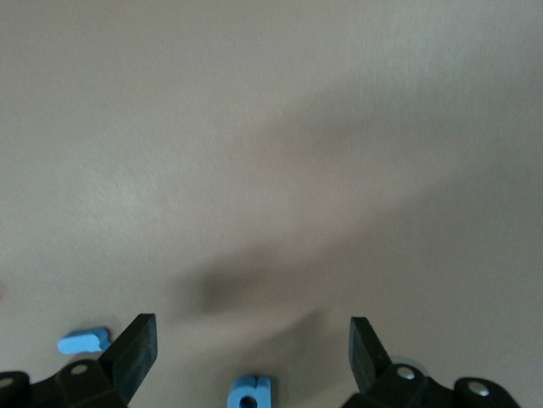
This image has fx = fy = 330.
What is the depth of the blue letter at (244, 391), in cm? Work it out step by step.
True size ≈ 2.4 cm
Edges: (229, 391), (271, 391)
Size in the image = 271 - 229 = 42 px
Depth = focal length · true size / size in the image = 330 · 2.4 / 42 = 18.9 cm
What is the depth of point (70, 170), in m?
0.171
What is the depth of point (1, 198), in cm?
17.4
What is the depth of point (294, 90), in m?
0.162
